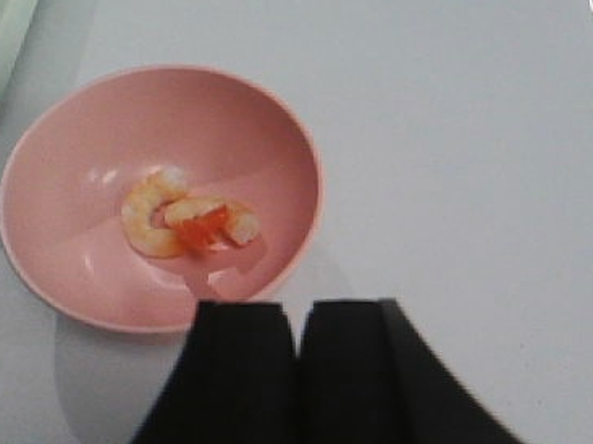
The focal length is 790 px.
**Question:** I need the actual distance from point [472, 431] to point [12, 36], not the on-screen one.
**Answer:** 360 millimeters.

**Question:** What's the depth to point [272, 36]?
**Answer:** 458 millimeters.

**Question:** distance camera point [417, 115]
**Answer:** 431 millimeters.

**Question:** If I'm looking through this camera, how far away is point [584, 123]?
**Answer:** 434 millimeters.

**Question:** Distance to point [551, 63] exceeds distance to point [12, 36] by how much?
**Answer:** 70 millimeters.

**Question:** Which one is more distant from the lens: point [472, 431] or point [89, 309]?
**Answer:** Point [89, 309].

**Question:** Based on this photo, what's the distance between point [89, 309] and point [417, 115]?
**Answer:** 202 millimeters.

